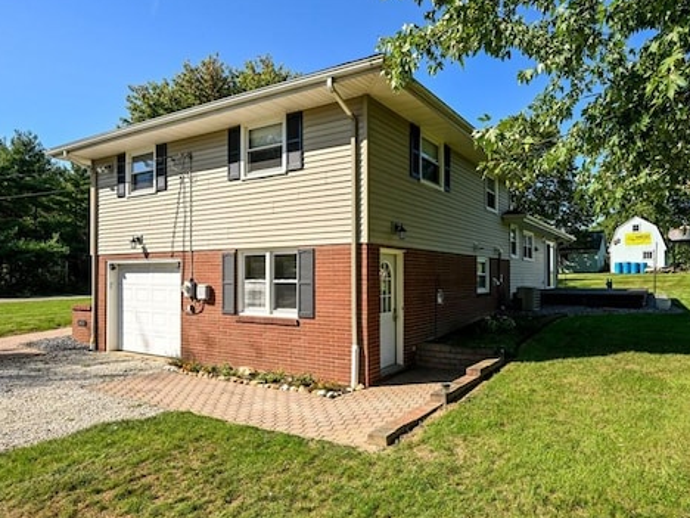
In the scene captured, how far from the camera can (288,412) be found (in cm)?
659

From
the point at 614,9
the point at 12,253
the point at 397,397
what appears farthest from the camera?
the point at 12,253

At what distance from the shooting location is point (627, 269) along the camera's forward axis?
39552 millimetres

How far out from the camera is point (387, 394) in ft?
23.8

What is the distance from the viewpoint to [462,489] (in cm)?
382

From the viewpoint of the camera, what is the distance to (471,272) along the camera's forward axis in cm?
1190

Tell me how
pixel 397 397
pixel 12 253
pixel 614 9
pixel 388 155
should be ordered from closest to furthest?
pixel 614 9, pixel 397 397, pixel 388 155, pixel 12 253

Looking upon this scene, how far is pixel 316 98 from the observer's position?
8052 millimetres

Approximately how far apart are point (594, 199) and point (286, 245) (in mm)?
5459

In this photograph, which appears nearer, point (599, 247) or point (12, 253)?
point (12, 253)

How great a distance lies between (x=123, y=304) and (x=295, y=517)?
1018 cm

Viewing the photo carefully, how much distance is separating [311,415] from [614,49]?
229 inches

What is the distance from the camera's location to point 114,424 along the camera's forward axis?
614 cm

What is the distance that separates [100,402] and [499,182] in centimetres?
1217

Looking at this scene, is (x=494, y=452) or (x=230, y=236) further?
(x=230, y=236)

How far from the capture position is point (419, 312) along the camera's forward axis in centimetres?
935

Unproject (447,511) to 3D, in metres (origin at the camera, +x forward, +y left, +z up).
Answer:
(3.48, -0.83, -2.03)

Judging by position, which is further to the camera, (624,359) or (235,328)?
(235,328)

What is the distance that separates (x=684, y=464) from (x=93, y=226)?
43.8 ft

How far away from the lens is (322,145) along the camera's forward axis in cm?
829

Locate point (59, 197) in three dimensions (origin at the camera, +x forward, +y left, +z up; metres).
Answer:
(38.05, 22.34, 4.84)

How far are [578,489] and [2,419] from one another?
7.30 metres

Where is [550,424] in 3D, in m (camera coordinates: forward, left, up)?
(5.20, -2.53, -2.03)
